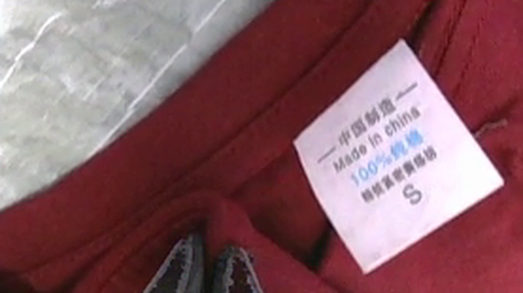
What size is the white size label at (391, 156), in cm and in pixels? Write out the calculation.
Physical size ~ 3.1 cm
Endpoints: (321, 207), (454, 111)
Apparent size = sqrt((454 - 321)**2 + (207 - 111)**2) = 164 px
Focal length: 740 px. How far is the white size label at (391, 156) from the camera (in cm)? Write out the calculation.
Depth = focal length * physical size / apparent size = 740 * 3.1 / 164 = 14.0 cm
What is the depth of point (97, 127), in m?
0.146
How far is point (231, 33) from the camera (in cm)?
13.9
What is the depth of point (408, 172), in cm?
13.8
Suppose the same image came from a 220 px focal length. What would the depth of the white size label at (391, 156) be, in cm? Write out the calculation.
Depth = focal length * physical size / apparent size = 220 * 3.1 / 164 = 4.2 cm
